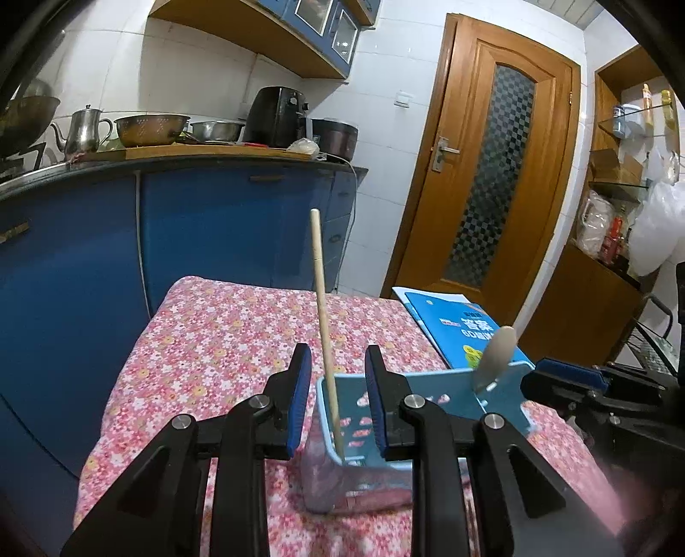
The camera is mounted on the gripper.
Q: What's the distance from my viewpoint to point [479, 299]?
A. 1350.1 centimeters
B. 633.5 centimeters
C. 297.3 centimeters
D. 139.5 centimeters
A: D. 139.5 centimeters
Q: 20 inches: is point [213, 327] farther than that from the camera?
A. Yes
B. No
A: B. No
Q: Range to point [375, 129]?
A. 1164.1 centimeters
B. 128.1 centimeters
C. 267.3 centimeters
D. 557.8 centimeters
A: B. 128.1 centimeters
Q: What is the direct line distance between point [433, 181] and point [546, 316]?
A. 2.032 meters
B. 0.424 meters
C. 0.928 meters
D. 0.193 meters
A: C. 0.928 meters
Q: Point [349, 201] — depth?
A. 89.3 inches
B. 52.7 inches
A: B. 52.7 inches
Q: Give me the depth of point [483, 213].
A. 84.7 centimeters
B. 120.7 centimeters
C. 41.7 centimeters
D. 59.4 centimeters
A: B. 120.7 centimeters
